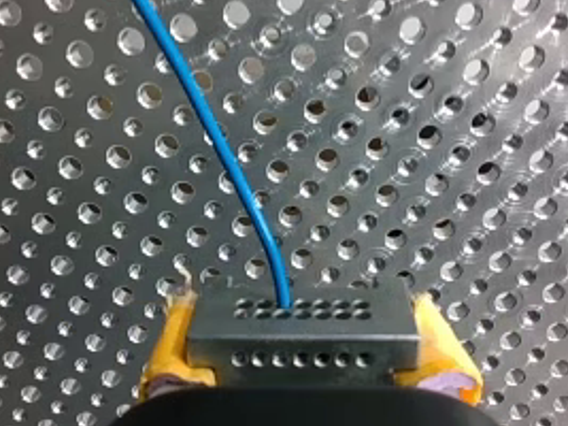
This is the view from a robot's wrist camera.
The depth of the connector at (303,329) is 4.4 inches.
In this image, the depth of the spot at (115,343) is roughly 11.4 inches.
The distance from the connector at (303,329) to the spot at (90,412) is 9.0 inches.
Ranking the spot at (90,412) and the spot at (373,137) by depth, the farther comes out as the spot at (90,412).
